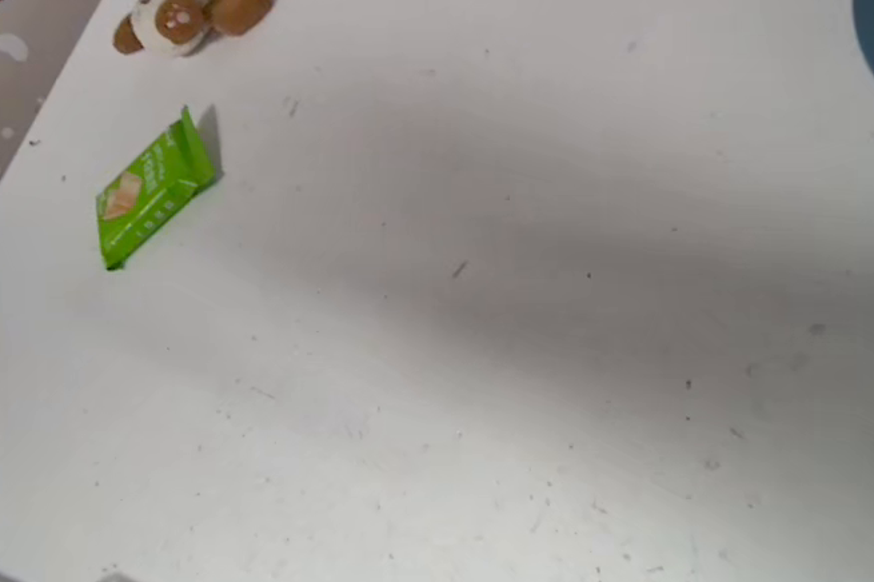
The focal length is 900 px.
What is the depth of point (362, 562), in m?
0.326
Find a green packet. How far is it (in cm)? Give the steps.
Position in the image: (154, 190)
Opposite edges: (99, 243), (203, 142)
Size in the image = sqrt((203 - 99)^2 + (243 - 142)^2) = 145 px
Physical size: about 7.9 cm
Depth = focal length * physical size / size in the image = 900 * 7.9 / 145 = 49.0 cm
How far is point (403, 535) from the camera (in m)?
0.320
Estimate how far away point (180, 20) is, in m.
0.522
